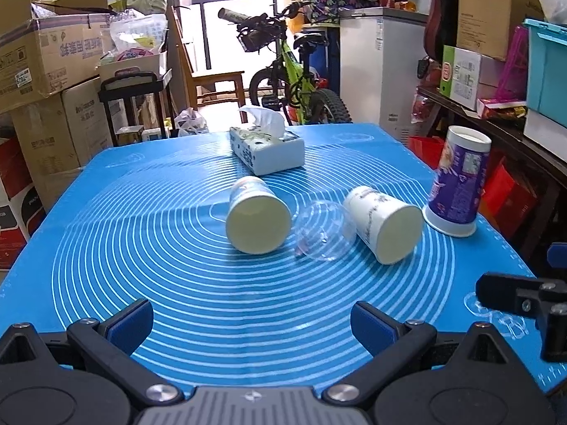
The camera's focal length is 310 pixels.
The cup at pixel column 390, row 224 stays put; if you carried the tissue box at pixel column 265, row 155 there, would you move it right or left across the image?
right
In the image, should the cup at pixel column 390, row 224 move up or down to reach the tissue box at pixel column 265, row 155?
up
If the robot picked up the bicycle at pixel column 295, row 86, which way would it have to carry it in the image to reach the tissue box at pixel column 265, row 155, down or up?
down
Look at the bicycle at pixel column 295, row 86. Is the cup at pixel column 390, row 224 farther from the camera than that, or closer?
closer
